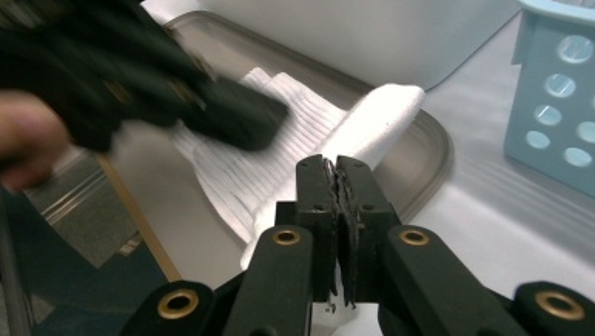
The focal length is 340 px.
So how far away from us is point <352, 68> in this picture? 21.0 cm
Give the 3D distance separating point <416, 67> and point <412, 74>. 0.6 cm
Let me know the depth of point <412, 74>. 18.7 cm
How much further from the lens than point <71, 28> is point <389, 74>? 5.7 cm
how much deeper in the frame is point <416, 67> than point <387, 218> 11.1 cm
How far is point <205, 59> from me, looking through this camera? 28.9 cm
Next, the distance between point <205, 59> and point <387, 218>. 26.2 cm
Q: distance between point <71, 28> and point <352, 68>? 14.8 cm
